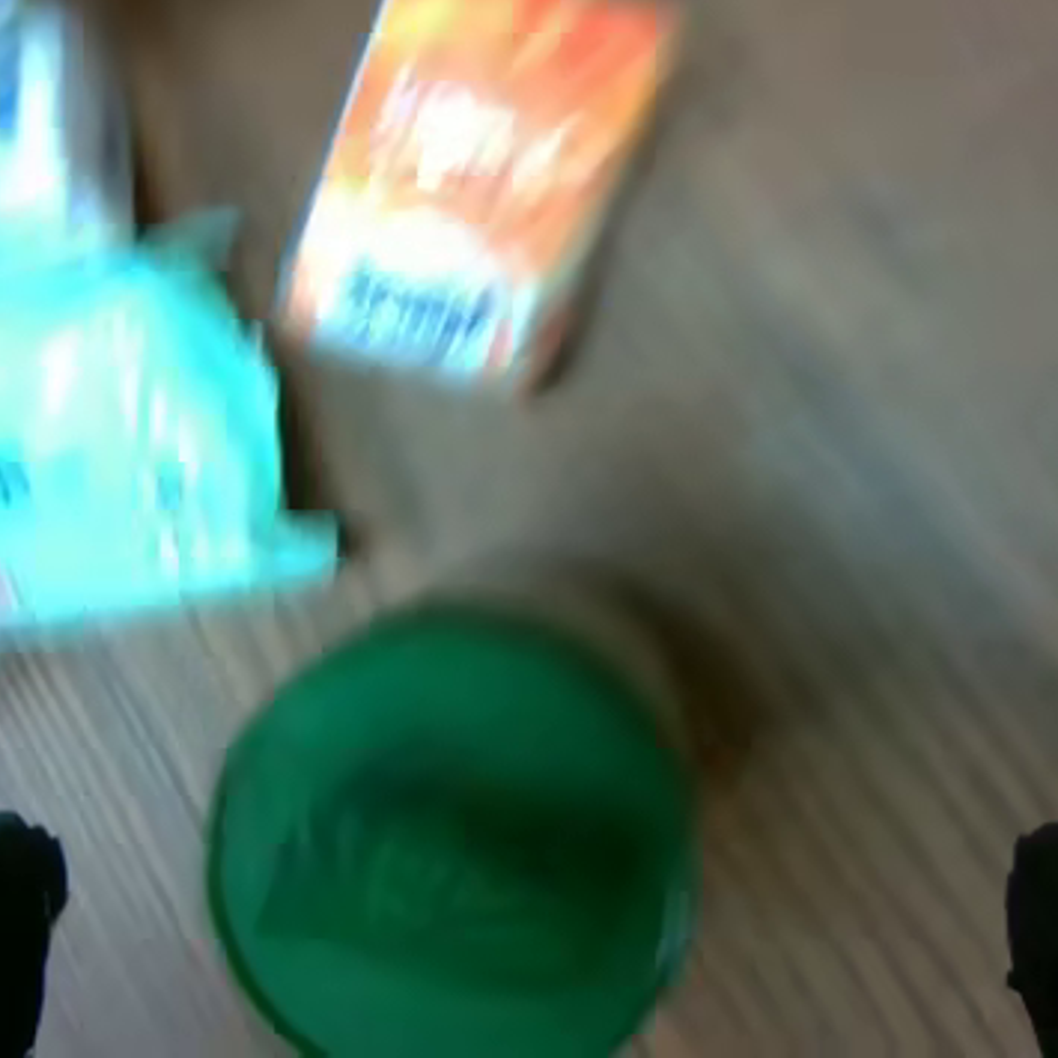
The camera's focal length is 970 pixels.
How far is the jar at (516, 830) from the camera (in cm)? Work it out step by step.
Real size ≈ 6.4 cm
Edge pixels: (210, 830), (695, 830)
Size in pixels = 695 - 210 = 485 px
Distance from the camera = focal length × real size / size in pixels = 970 × 6.4 / 485 = 12.8 cm
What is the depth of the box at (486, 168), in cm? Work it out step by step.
Real size ≈ 5.3 cm
Edge pixels: (341, 117), (613, 214)
Size in pixels = √((613 - 341)² + (214 - 117)²) = 289 px
Distance from the camera = focal length × real size / size in pixels = 970 × 5.3 / 289 = 17.8 cm
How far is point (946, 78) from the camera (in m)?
0.190
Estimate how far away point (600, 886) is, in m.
0.122
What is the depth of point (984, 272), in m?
0.191
